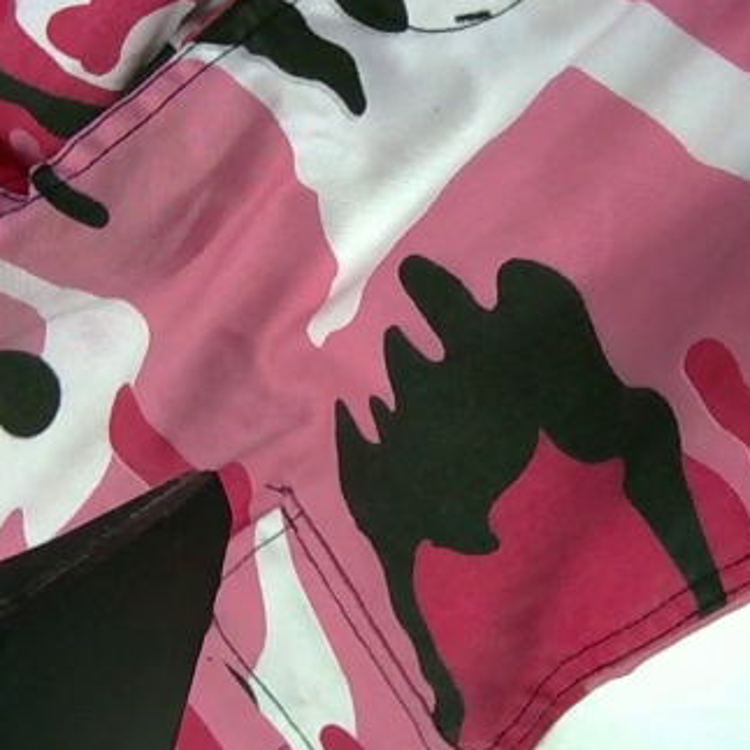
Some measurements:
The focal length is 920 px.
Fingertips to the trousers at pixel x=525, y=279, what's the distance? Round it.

~9 cm

